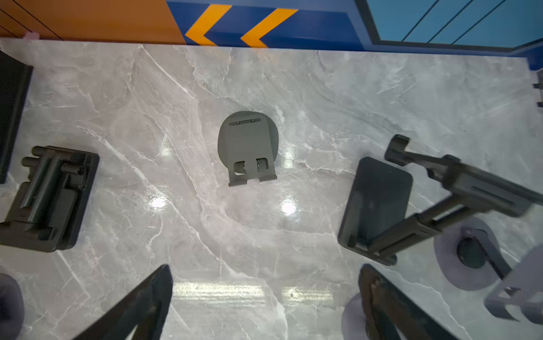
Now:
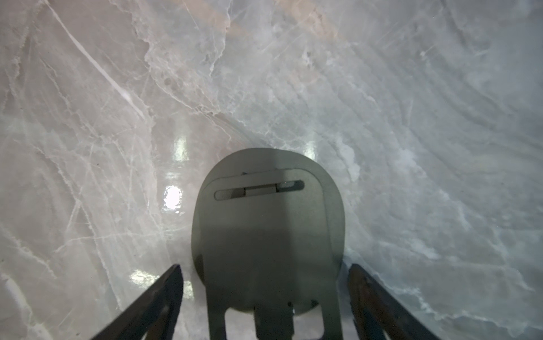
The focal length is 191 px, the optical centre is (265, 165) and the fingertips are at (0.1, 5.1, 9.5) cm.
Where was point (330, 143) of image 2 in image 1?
[273, 109]
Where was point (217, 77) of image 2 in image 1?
[225, 82]
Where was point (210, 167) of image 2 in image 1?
[224, 119]
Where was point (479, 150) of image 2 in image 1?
[328, 110]
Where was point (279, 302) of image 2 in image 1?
[252, 158]
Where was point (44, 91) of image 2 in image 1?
[145, 88]
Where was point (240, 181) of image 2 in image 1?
[238, 119]
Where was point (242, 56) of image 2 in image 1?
[236, 73]
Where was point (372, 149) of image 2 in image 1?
[289, 110]
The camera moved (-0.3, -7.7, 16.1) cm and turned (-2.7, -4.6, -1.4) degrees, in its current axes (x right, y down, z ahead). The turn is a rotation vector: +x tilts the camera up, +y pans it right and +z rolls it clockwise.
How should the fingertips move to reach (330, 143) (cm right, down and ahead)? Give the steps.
Same point in image 1: (273, 109)
Lens distortion: small, but non-square pixels can throw off triangulation
Depth by eye: about 11.1 cm
Right of the camera = (x - centre x) * depth / focal length = (330 - 265) * 11.1 / 191 = 3.8 cm
Down from the camera = (y - centre y) * depth / focal length = (143 - 165) * 11.1 / 191 = -1.3 cm
From the fingertips = (right, down, depth) - fingertips = (3.8, -1.3, 11.1) - (0.1, 5.1, 9.5) = (3.7, -6.4, 1.6) cm
Between the fingers? no
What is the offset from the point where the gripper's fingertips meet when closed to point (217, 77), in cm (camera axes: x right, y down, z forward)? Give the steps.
Same point in image 1: (225, 82)
Lens distortion: small
With the camera's turn undone = (225, 82) rotated by (2.7, 4.6, 1.4) degrees = (242, 71)
Parallax in x = 242 - 217 = 25 px
Pixels from centre = 242 - 265 = -23 px
Depth = (focal length * move right - pixels from centre * move ahead) / parallax = (191 * (-0.3) - (-23) * 16.1) / 25 = (-57.3 - (-370.3)) / 25 = 313 / 25 = 12.5 cm
Right of the camera: about -3.2 cm
Down from the camera: about -5.4 cm
From the fingertips = (right, down, depth) - fingertips = (-3.2, -5.4, 12.5) - (0.1, 5.1, 9.5) = (-3.3, -10.5, 3.0) cm
Between the fingers? no
